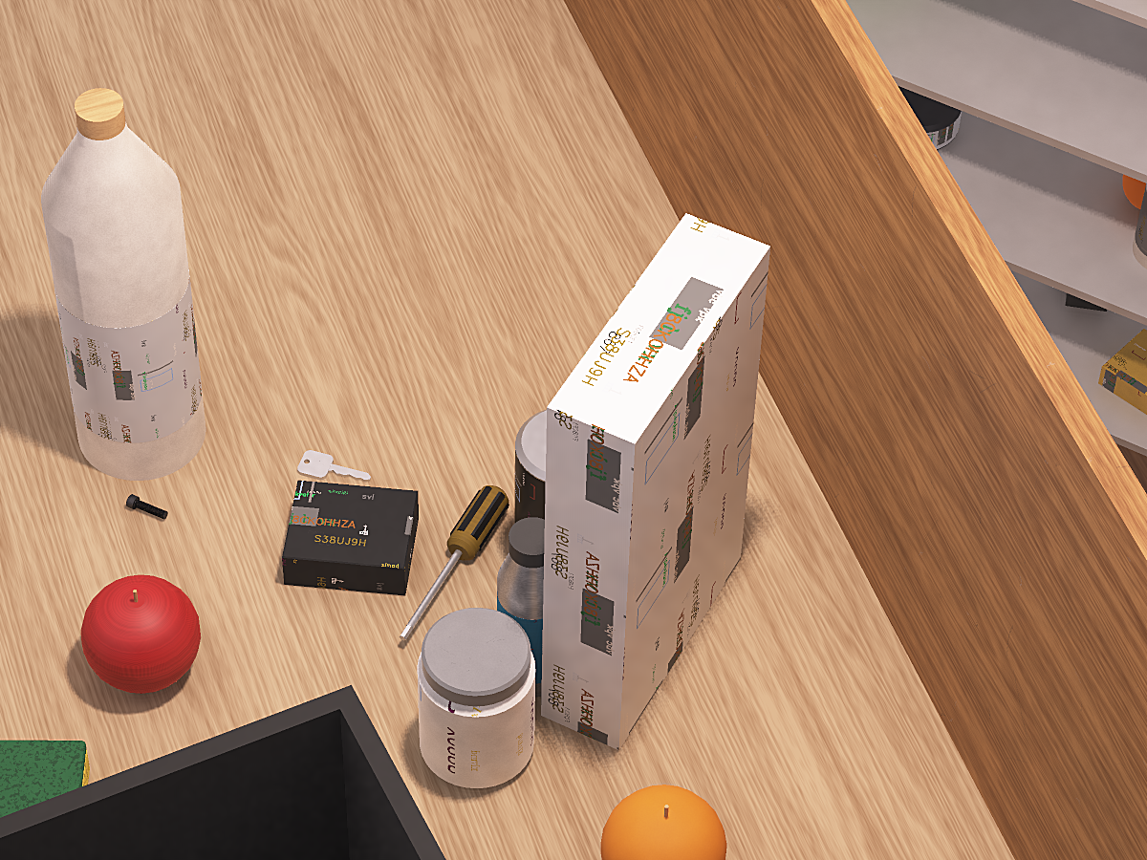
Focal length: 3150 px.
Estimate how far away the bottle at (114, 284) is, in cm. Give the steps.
Actual size ≈ 8.6 cm
Edge pixels: (56, 294), (188, 273)
Size in pixels = √((188 - 56)² + (294 - 273)²) = 134 px
Distance from the camera = focal length × actual size / size in pixels = 3150 × 8.6 / 134 = 202.2 cm
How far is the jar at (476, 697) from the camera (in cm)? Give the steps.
Actual size ≈ 11.8 cm
Edge pixels: (476, 608), (476, 787)
Size in pixels = 787 - 608 = 179 px
Distance from the camera = focal length × actual size / size in pixels = 3150 × 11.8 / 179 = 207.7 cm
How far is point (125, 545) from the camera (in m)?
2.111
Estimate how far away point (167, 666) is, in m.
1.994
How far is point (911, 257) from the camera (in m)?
1.872
